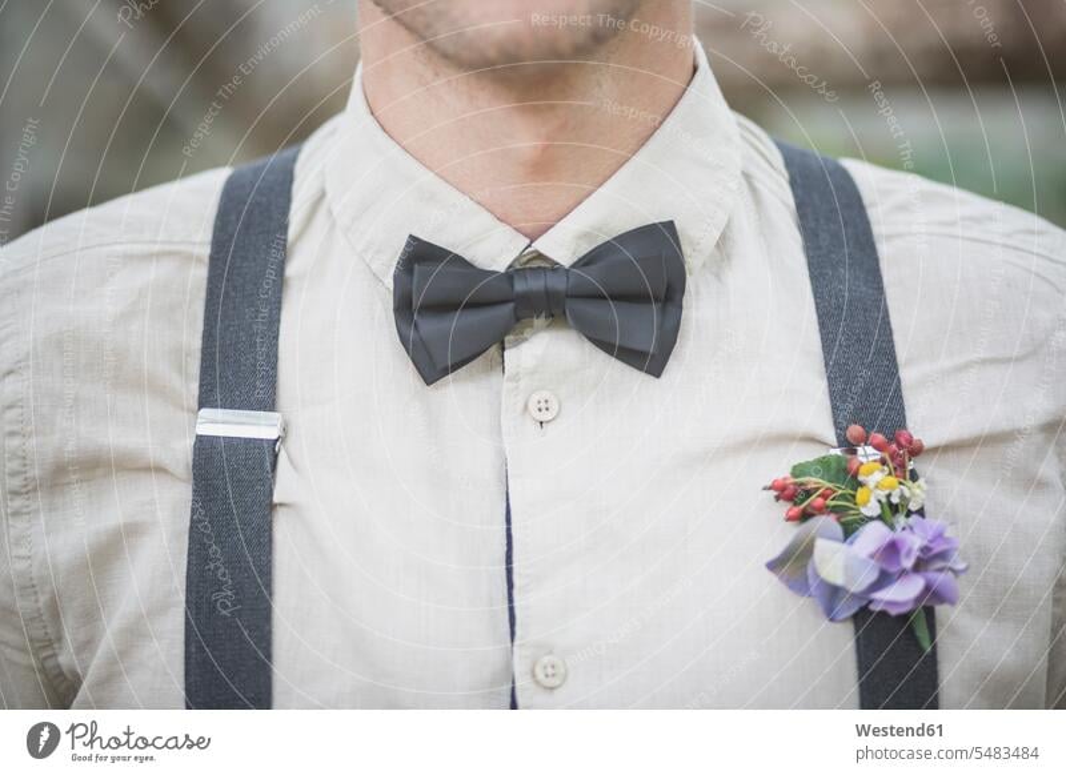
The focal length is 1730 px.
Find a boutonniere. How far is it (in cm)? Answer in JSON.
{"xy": [868, 534], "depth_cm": 65.6}
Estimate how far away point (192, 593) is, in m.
0.67
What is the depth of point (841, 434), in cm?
67.7
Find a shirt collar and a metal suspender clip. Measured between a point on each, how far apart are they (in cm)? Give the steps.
Shirt collar: at (485, 241), depth ≈ 69.7 cm
Metal suspender clip: at (241, 424), depth ≈ 67.8 cm
Gap in the image plane ≈ 12.0 cm
Depth gap = 69.7 - 67.8 = 1.9 cm
Total distance = √(gap in the image plane² + depth gap²) = √(12.0² + 1.9²) = 12.1 cm
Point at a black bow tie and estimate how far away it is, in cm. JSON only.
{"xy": [577, 293], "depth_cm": 67.9}
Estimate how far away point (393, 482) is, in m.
0.68
